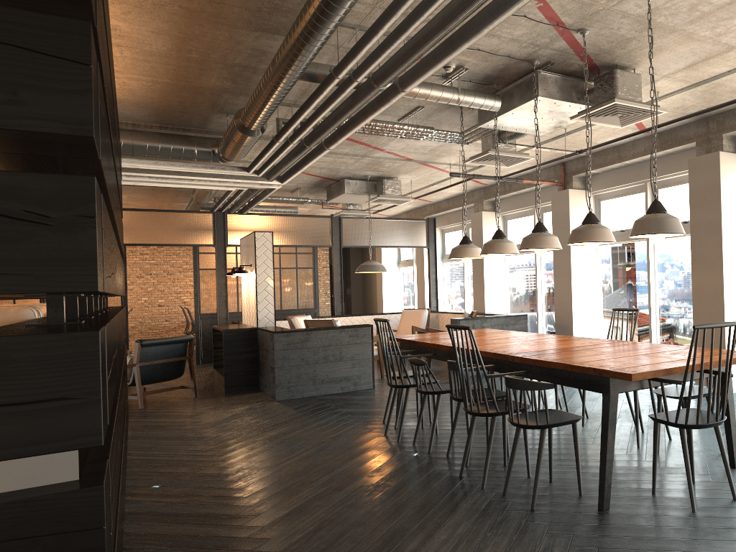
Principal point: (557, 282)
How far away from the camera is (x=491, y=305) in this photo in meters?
11.2

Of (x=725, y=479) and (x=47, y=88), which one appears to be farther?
(x=725, y=479)

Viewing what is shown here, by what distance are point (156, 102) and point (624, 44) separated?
4392 mm

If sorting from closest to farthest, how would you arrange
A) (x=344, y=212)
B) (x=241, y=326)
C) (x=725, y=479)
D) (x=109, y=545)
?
(x=109, y=545), (x=725, y=479), (x=241, y=326), (x=344, y=212)

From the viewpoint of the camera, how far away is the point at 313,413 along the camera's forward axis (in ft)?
20.5

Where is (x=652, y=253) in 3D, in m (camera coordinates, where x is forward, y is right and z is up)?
(8.16, 1.29, 0.39)

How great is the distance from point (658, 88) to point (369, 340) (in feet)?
15.5

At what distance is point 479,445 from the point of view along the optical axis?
4.80 m

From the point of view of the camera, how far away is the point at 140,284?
44.9ft

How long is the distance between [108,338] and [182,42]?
3.34 m

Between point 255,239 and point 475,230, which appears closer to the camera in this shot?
point 255,239

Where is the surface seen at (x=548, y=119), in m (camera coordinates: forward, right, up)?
(5.77, -0.09, 1.57)

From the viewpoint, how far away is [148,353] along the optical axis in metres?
7.05

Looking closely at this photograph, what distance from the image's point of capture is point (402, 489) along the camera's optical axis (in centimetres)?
380

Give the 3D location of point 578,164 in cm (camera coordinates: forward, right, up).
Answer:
(881, 30, 173)

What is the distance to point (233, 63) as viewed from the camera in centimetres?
472

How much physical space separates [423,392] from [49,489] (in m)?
3.25

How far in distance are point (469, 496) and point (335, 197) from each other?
306 inches

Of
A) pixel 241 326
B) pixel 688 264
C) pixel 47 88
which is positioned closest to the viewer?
pixel 47 88

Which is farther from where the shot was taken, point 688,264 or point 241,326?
point 241,326

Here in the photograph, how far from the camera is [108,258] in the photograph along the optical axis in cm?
204

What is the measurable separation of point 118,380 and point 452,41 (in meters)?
2.72

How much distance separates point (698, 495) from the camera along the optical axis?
352 centimetres
